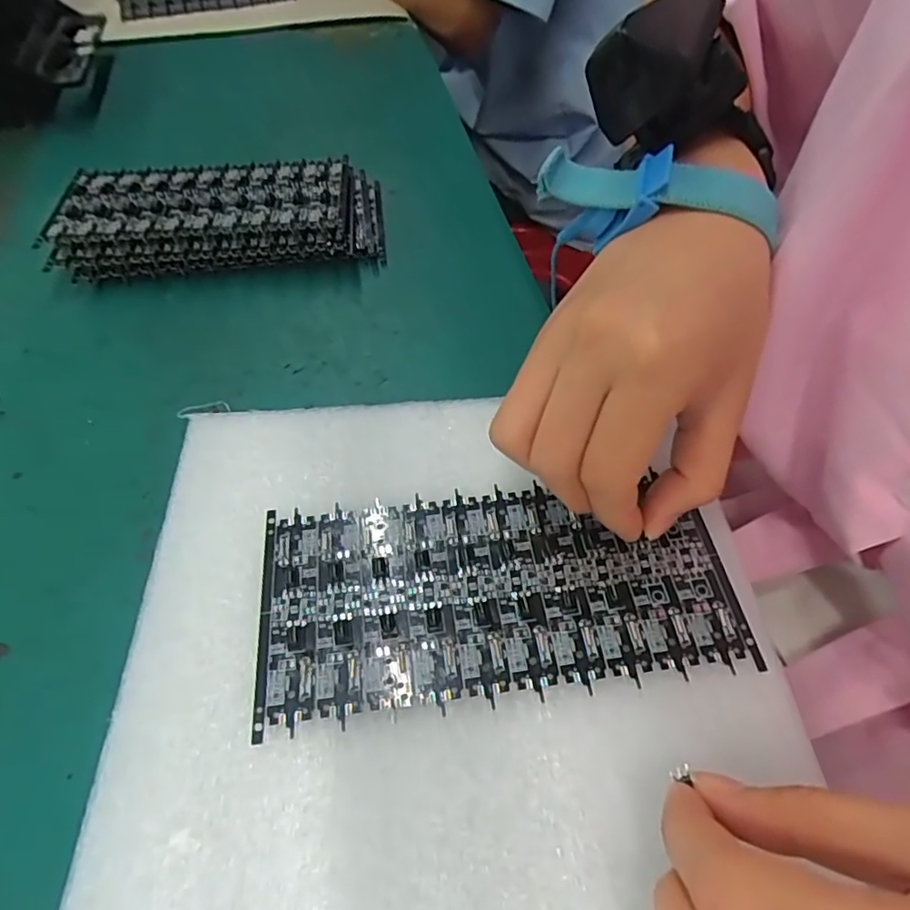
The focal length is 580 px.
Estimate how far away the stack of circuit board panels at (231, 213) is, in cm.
34.0
